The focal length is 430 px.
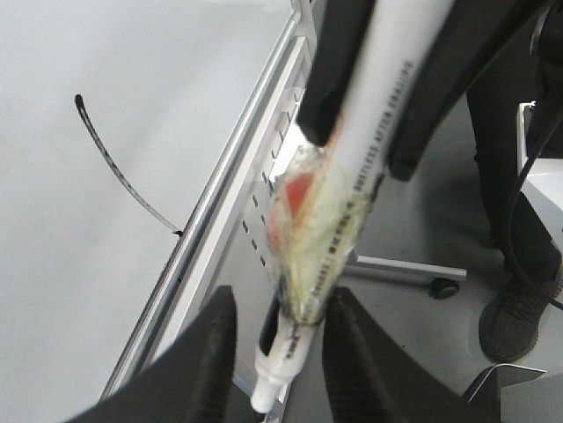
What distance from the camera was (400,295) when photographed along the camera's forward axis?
120.8 cm

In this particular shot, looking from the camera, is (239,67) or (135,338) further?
(239,67)

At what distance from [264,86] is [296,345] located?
439mm

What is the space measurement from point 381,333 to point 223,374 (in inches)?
1.32

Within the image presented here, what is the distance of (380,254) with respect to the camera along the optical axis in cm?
130.3

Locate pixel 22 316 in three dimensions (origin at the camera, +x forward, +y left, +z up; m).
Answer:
(0.249, 0.147, -0.069)

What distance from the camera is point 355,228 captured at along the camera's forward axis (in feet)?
0.34

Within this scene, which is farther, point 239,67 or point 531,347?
point 531,347

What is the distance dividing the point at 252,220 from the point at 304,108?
0.46 m

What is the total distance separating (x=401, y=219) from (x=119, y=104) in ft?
3.85

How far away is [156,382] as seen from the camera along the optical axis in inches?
2.76

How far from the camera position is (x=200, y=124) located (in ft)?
1.32

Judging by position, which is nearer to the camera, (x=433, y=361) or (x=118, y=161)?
(x=118, y=161)

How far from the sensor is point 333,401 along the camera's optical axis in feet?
0.33

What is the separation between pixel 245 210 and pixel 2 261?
0.32 m

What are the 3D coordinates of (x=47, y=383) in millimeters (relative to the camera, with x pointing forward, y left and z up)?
(269, 145, -116)

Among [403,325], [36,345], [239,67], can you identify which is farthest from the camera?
[403,325]

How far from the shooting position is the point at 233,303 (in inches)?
3.98

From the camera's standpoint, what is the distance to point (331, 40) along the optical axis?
93 millimetres

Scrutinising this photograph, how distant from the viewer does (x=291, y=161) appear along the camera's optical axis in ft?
0.39

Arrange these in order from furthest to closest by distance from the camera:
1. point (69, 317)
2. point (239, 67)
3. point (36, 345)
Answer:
point (239, 67) > point (69, 317) > point (36, 345)

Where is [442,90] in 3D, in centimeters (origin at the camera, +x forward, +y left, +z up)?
(8.8, -3.2, 2.1)

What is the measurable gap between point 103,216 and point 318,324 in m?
0.23
